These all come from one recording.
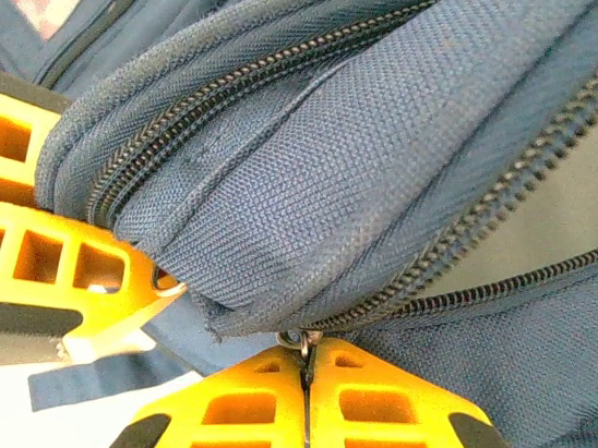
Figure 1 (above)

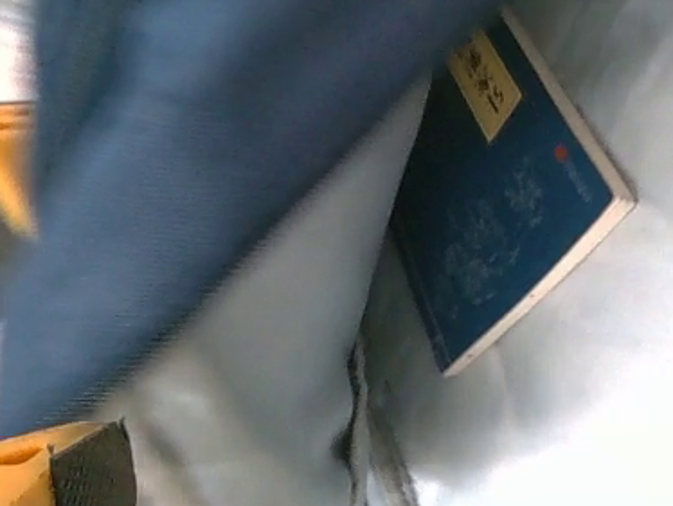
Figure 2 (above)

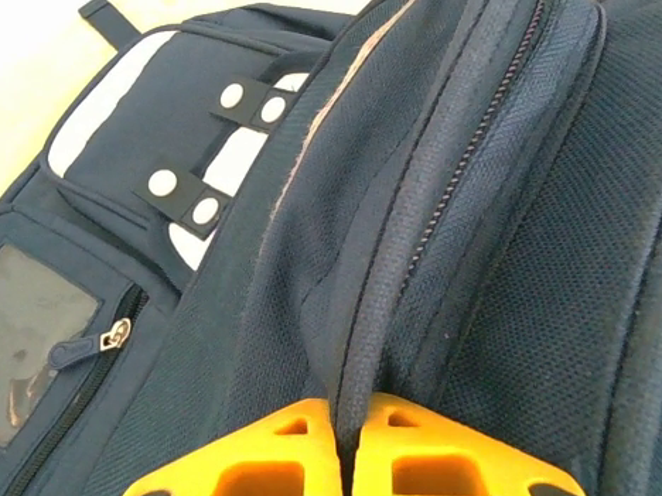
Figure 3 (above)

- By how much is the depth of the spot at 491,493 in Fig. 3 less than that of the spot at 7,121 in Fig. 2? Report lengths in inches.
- 5 in
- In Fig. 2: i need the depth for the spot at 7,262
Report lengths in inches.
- 7 in
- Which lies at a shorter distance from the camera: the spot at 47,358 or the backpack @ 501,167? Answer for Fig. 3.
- the backpack @ 501,167
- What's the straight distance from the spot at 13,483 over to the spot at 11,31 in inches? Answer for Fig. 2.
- 33 in
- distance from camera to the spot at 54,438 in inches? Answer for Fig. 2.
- 4 in
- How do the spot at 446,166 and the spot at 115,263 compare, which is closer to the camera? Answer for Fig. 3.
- the spot at 446,166
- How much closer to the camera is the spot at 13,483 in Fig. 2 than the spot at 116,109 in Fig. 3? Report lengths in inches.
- 9 in
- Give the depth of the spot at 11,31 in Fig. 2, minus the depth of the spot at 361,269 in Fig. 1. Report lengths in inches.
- 29 in
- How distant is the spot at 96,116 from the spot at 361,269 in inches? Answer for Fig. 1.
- 2 in
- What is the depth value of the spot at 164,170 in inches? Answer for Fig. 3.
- 12 in
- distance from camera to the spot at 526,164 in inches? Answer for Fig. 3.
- 4 in
